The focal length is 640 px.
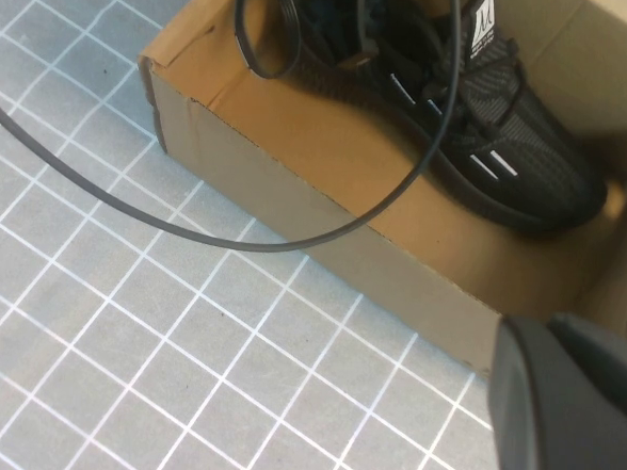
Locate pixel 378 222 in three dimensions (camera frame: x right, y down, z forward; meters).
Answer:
(0.048, -0.010, 0.478)

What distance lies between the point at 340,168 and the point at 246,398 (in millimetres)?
182

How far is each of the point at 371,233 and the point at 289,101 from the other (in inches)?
7.04

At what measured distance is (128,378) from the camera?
1.405 ft

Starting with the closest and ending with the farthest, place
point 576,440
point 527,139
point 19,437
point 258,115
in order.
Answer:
1. point 576,440
2. point 19,437
3. point 527,139
4. point 258,115

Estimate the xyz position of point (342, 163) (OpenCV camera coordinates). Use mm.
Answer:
(22, -55, 489)

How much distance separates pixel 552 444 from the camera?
66 mm

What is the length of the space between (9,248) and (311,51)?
0.257 meters

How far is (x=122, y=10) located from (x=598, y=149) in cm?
38.2

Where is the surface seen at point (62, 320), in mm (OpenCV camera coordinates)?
(-171, 58, 434)

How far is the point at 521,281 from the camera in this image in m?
0.477

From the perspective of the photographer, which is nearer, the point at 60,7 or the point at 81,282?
the point at 81,282

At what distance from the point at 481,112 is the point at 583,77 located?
0.074 metres

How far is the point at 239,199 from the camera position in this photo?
0.457 meters

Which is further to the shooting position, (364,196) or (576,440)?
(364,196)

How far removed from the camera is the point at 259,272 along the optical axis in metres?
0.460

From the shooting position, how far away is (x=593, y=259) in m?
0.486

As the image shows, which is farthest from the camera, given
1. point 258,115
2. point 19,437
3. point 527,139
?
point 258,115

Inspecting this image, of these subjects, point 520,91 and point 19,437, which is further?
point 520,91

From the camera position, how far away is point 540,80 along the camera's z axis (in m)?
0.470

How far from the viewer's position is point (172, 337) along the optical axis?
0.440 meters

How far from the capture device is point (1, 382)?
0.418 meters

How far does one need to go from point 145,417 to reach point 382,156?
0.837 feet
